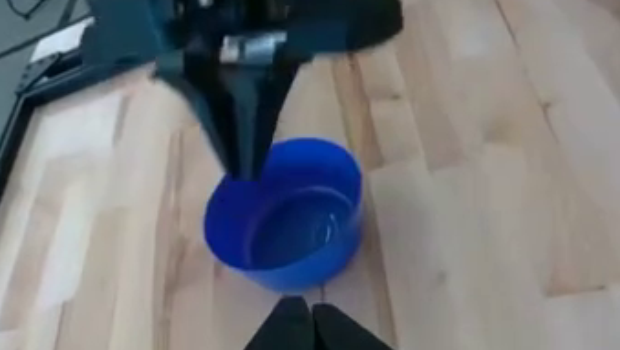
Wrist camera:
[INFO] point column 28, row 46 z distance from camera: 3111 mm
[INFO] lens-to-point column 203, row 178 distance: 528 mm
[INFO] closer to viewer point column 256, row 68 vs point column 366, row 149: Point column 256, row 68
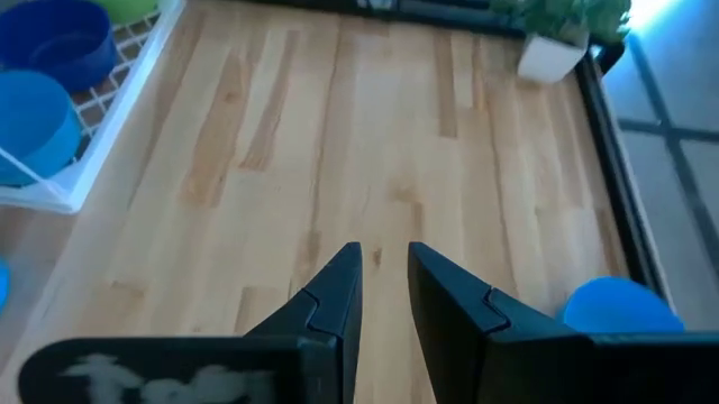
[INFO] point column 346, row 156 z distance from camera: 428 mm
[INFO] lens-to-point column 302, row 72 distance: 482 mm
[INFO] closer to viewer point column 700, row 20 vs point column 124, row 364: Point column 124, row 364
